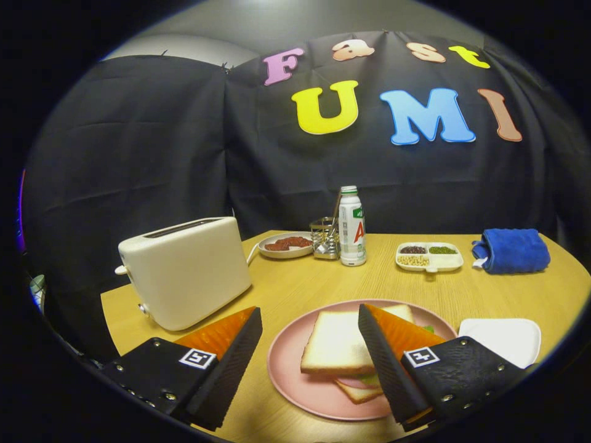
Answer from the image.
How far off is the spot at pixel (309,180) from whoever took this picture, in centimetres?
about 79.0 cm
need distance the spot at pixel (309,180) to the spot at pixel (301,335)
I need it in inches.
about 26.8 in
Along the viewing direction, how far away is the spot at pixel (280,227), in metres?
about 0.904 m
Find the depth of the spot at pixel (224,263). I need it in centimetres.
about 31.7 cm
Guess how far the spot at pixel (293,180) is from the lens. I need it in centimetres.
about 82.1 cm
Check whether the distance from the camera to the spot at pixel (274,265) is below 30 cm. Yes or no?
no
